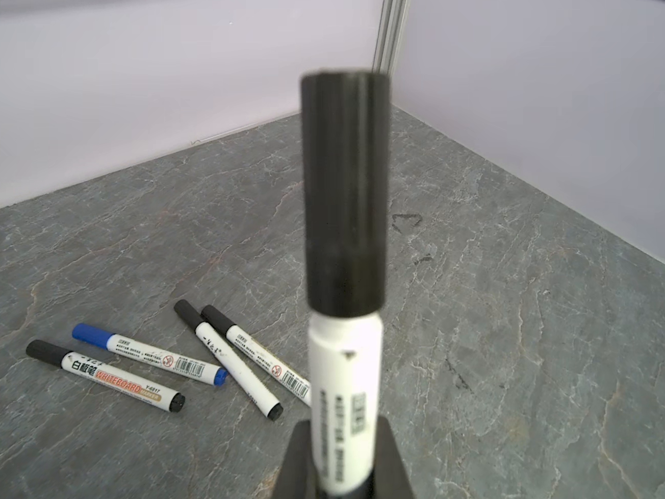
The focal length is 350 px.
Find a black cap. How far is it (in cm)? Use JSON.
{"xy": [216, 319], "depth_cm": 31.8}
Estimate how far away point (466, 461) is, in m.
0.272
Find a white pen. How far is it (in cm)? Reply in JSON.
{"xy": [267, 404], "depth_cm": 27.2}
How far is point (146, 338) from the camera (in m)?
0.311
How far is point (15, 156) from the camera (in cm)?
40.0
